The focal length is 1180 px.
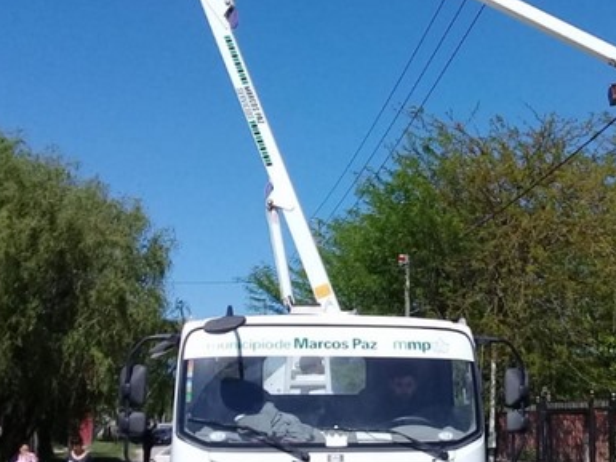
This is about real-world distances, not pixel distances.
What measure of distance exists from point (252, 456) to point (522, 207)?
24276 mm

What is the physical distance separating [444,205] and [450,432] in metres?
23.6

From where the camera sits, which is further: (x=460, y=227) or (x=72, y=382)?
(x=72, y=382)

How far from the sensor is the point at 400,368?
8.72 meters

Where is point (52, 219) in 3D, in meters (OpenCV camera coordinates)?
(-7.81, -0.34, 37.11)

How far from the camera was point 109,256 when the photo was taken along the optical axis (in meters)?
38.4

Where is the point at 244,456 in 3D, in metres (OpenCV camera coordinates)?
(-0.43, 1.55, 8.15)

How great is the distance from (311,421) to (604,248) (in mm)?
22751

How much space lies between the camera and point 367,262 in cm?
3251

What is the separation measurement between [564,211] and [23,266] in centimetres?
1607

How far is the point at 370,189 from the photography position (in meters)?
32.7

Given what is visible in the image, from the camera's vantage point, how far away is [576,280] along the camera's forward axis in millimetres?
30208

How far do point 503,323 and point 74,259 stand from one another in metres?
14.5

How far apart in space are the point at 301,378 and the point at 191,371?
2.62ft

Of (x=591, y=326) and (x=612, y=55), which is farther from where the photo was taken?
(x=591, y=326)

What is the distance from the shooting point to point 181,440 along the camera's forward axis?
27.3 ft

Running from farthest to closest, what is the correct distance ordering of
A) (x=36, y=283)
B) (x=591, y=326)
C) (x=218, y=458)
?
(x=36, y=283), (x=591, y=326), (x=218, y=458)

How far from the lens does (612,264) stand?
1171 inches

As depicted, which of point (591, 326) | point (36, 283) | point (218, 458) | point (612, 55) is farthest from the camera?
point (36, 283)

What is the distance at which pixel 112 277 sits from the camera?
38161 millimetres

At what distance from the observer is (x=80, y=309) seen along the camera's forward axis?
37767mm

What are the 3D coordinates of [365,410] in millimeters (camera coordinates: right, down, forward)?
(417, 1298, 8542)

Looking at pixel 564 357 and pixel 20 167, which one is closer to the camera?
pixel 564 357
